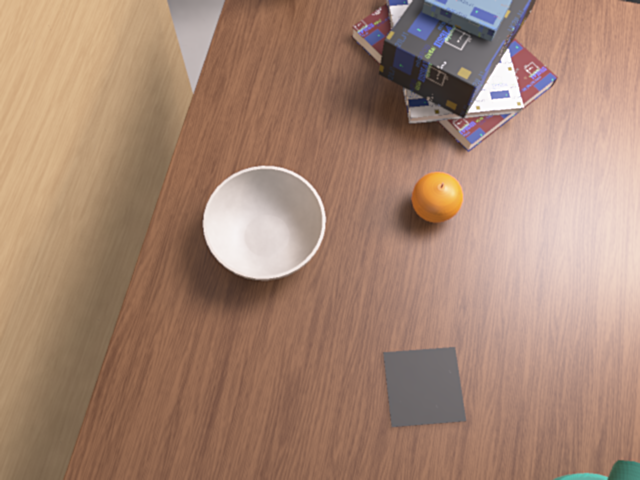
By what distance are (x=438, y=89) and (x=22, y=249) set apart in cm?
56.0

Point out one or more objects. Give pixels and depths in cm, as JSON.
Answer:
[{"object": "bowl", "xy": [264, 223], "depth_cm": 82.5}]

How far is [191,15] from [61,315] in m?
1.268

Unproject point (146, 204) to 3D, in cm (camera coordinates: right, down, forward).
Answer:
(-33.5, -6.8, 131.8)

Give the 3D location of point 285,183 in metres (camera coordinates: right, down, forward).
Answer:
(-0.041, -0.067, 0.816)

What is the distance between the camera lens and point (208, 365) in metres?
0.766

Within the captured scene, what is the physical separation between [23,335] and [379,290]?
493 millimetres

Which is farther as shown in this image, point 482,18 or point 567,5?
point 567,5

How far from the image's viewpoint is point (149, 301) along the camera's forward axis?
792mm

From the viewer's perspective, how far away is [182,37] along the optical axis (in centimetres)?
200.5

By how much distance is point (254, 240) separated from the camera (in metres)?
0.817

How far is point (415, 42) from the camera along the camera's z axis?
0.803 metres

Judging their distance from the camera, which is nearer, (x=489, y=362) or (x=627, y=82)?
(x=489, y=362)

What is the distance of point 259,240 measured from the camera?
81.7cm

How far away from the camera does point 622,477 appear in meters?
0.577

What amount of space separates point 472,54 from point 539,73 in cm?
14.0

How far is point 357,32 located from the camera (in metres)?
0.908

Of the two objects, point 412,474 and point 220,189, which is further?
point 220,189
